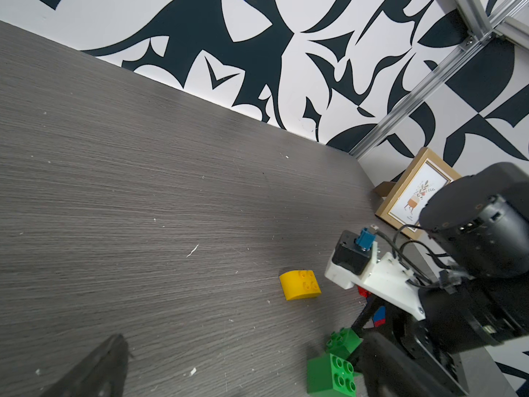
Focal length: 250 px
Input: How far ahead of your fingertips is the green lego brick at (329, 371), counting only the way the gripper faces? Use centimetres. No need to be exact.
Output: 10 centimetres.
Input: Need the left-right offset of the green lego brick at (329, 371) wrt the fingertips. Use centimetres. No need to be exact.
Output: Right: 9 centimetres.
